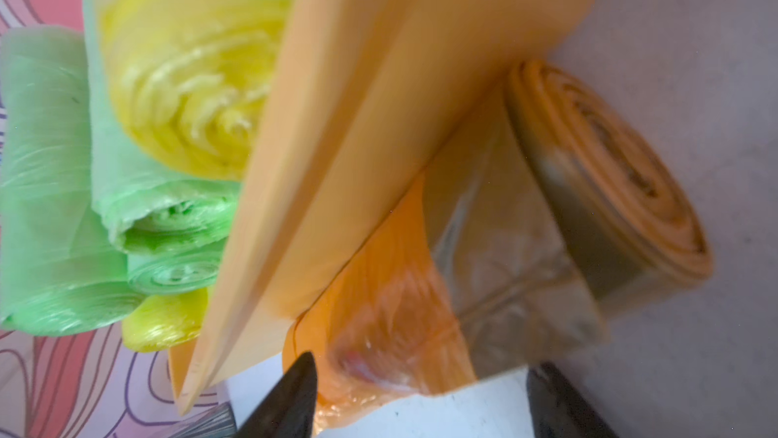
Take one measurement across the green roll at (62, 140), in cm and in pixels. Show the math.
Actual size ≈ 15.1 cm
Edge pixels: (57, 27), (72, 333)
Size in pixels = √((72 - 57)² + (333 - 27)²) = 306 px
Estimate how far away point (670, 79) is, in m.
0.07
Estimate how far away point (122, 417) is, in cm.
49.2
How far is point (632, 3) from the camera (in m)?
0.07
